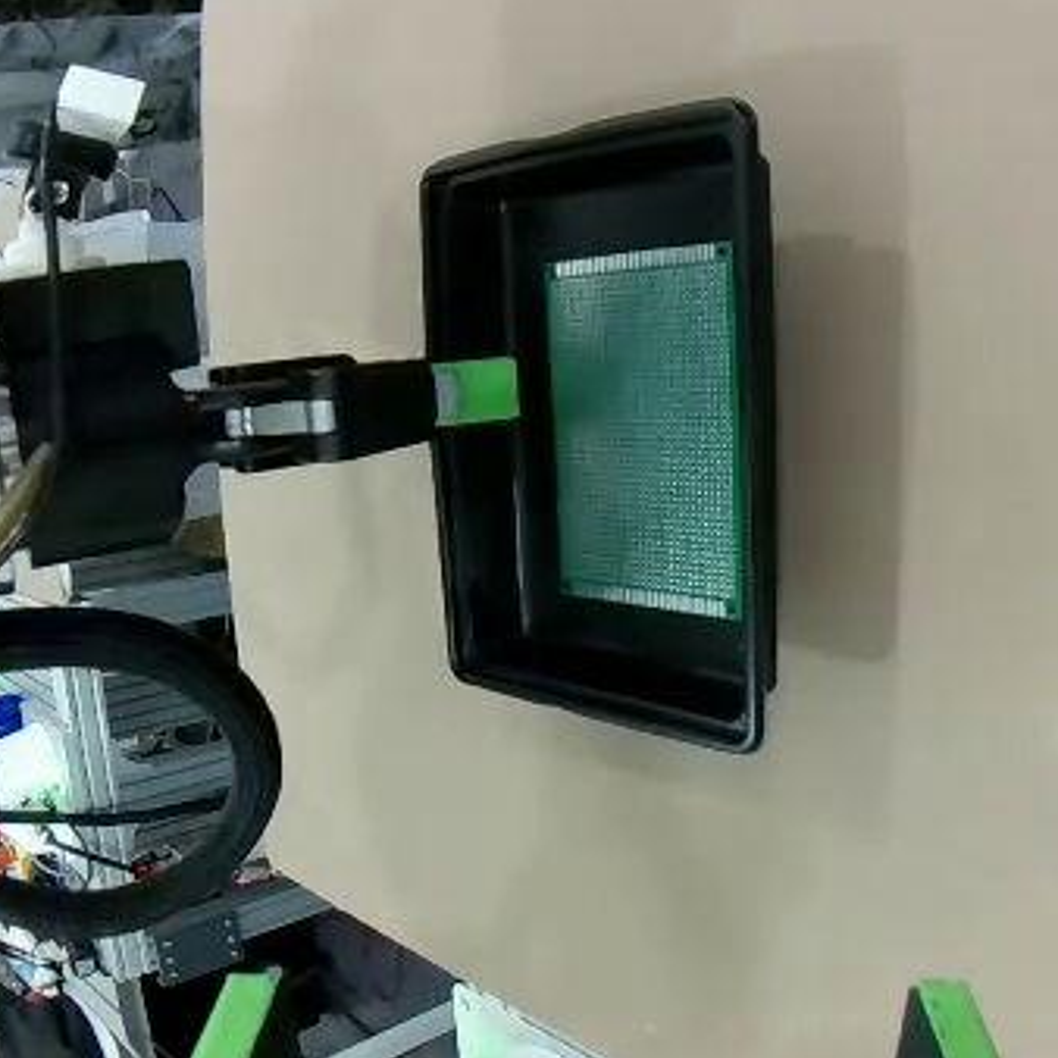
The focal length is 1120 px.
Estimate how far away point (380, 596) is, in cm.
55.3
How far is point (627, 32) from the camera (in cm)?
36.1
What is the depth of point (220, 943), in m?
1.753
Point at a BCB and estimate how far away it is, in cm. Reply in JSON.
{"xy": [646, 433], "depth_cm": 35.9}
